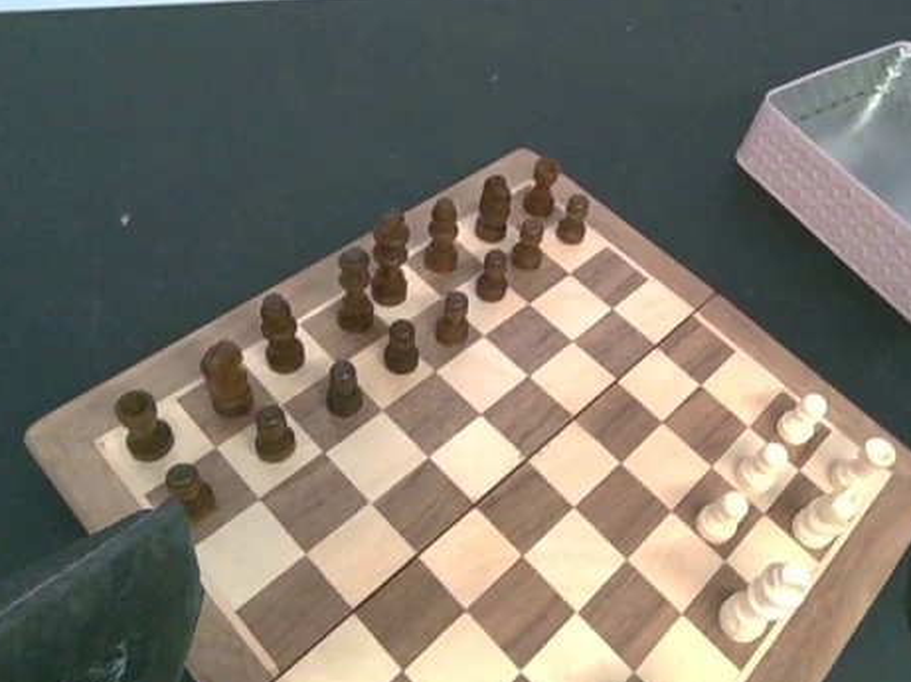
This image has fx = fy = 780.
Question: In the end effector's frame, what is the left/right and up/down move toward the pale pawn at (773,596), in inches? Answer in a sentence.
Answer: Move 3 inches to the right and 6 inches down to align with the pale pawn at (773,596).

Question: Relative to where the hand is now, is the board at (334,530) left or right? Tell me briefly.
Answer: My answer: left.

Question: What's the along-axis gap between the gripper tips and the board at (334,530), in inches? Tell me briefly.
Answer: 6 inches or so.

Question: Would a 10 inches advance of the TCP along its approach vector fall short of the pale pawn at (773,596)? True or false?
Answer: false

